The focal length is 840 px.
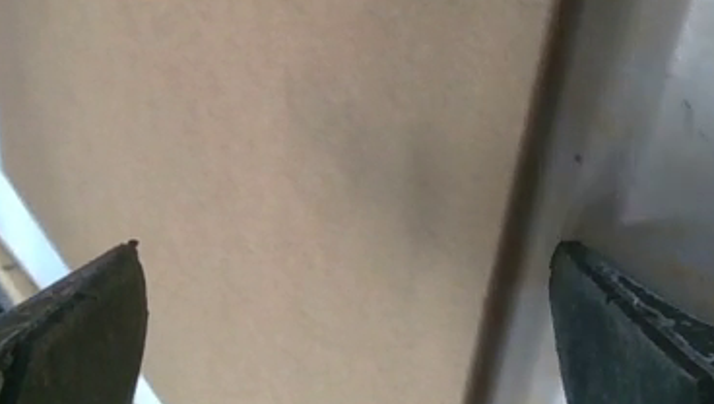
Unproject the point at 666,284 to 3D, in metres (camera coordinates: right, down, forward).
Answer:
(0.050, 0.013, 0.137)

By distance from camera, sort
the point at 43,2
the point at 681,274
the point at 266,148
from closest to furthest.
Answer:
the point at 681,274
the point at 266,148
the point at 43,2

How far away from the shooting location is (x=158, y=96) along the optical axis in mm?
253

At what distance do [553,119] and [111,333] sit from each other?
80mm

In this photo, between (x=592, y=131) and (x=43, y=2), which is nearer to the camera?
(x=592, y=131)

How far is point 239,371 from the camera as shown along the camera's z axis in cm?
26.2

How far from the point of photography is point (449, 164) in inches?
6.19

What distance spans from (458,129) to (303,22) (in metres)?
0.049

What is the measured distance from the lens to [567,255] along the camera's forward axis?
142 mm

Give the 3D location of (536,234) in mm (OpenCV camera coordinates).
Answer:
(33, 6, 155)

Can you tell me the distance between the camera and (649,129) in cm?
13.0

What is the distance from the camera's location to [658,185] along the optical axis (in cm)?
13.2

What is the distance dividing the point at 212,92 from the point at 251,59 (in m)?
0.025

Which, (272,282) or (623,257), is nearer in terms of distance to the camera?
(623,257)

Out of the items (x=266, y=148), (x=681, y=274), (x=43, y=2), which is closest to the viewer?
(x=681, y=274)

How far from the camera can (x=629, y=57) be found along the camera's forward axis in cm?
12.9

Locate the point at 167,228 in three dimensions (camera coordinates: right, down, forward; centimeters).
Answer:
(-6.2, 0.8, 27.7)

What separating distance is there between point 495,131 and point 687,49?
37 millimetres

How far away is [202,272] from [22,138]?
0.602 feet

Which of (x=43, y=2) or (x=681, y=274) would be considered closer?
(x=681, y=274)

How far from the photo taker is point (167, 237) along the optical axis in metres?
0.279

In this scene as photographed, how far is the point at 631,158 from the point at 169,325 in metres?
0.203

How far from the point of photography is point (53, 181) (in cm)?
37.5
